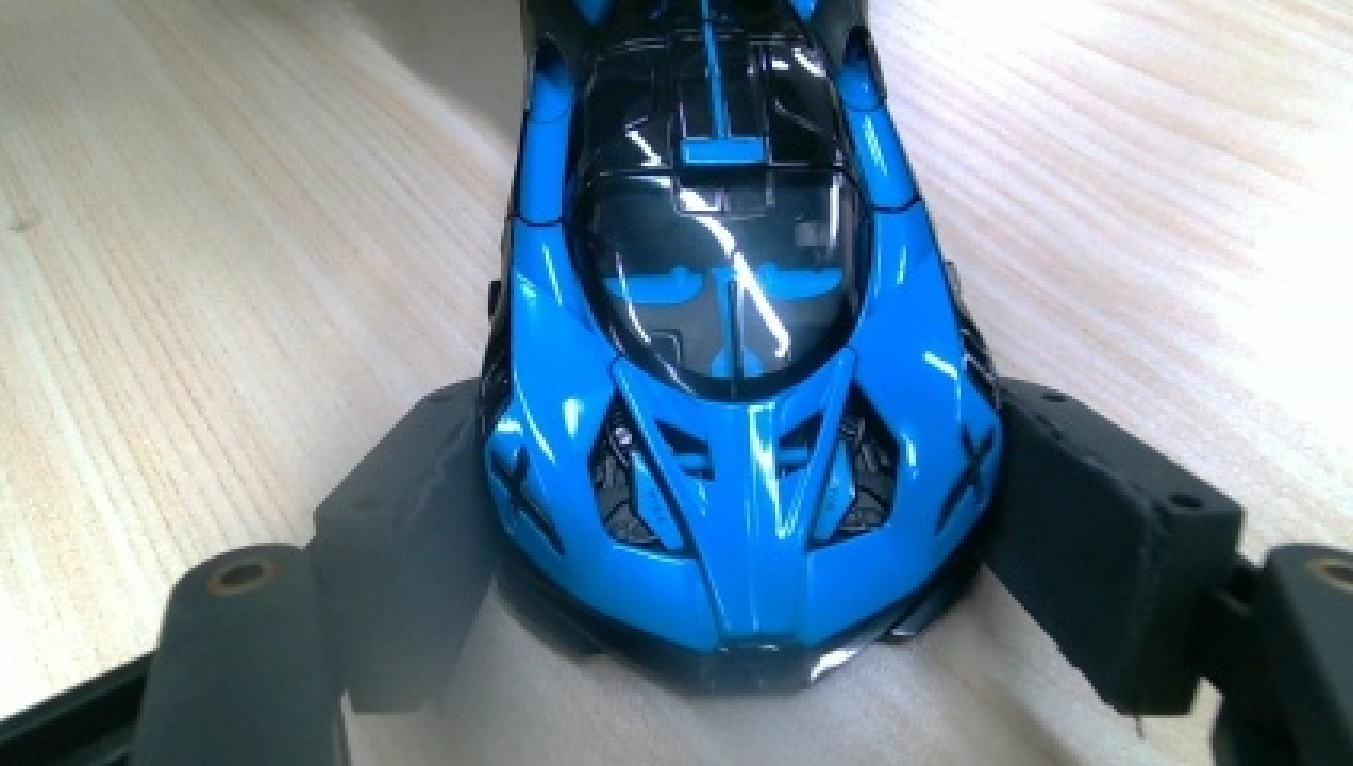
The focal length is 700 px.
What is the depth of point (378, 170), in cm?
14.4
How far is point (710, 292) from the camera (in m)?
0.082
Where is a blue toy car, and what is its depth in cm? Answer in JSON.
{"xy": [738, 422], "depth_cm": 7.7}
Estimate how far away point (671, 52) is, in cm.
9.2
